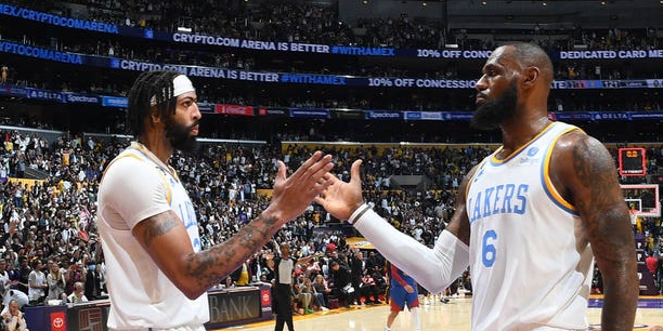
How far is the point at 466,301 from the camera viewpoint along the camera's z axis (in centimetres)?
2483

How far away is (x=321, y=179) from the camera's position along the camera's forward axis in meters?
3.24

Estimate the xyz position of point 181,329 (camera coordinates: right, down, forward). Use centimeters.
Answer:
(-64, 70, 322)

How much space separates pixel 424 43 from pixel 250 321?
36.8m

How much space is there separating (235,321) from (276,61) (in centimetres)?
3523

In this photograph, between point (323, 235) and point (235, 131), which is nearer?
point (323, 235)

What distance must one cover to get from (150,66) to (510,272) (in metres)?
41.5

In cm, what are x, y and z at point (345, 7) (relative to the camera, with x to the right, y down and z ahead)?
(98, -1144, 5446)

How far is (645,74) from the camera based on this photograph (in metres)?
53.1

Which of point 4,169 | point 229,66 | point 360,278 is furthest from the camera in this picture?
point 229,66

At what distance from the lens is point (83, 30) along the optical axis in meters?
42.9

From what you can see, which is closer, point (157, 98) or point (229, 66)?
point (157, 98)

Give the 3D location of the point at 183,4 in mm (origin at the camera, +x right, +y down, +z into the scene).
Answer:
(-9574, -10415, 48907)

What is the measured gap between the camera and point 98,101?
132 feet

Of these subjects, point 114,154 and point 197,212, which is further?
point 114,154

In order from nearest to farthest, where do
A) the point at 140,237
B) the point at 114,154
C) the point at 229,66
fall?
the point at 140,237
the point at 114,154
the point at 229,66

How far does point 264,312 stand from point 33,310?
681cm

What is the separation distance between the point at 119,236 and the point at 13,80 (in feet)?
126

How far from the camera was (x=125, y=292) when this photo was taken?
321 centimetres

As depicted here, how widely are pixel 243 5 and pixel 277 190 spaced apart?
49.8 meters

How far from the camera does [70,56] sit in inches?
1582

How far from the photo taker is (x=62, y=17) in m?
40.2

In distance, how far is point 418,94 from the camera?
52.8 metres
